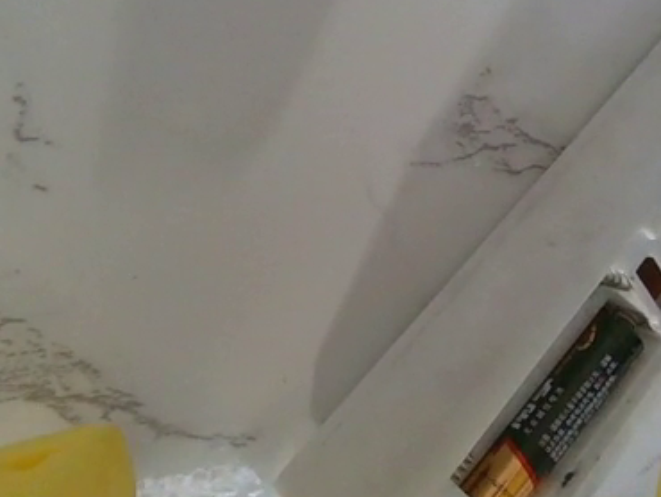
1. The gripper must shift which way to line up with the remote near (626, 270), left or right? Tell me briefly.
The remote near (626, 270)? right.
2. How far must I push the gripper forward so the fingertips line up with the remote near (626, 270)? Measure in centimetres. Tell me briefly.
It's 3.8 centimetres.
